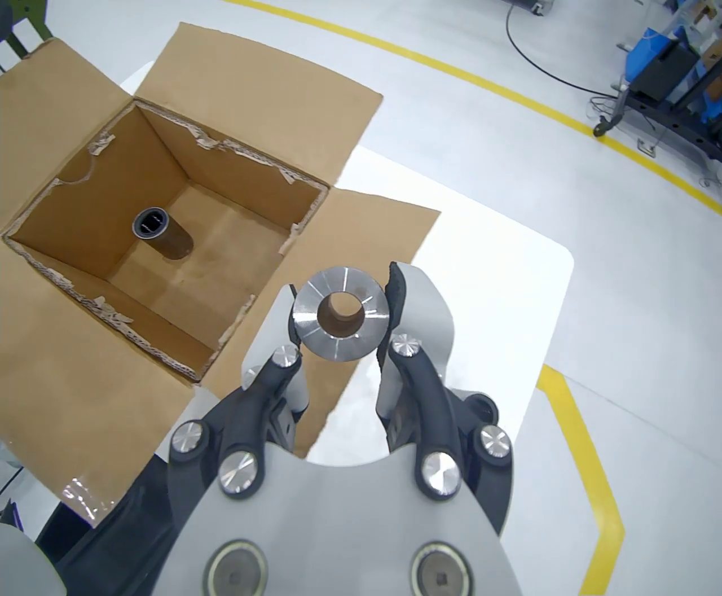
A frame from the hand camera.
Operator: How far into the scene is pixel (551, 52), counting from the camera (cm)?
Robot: approx. 162.1 cm
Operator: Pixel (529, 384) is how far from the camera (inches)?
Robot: approx. 14.9 in
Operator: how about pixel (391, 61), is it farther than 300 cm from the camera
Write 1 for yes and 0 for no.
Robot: 0
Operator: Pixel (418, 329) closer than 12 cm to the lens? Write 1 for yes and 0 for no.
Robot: 1
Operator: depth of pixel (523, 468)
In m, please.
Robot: approx. 0.833 m
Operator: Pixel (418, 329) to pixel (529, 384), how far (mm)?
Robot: approx. 400 mm
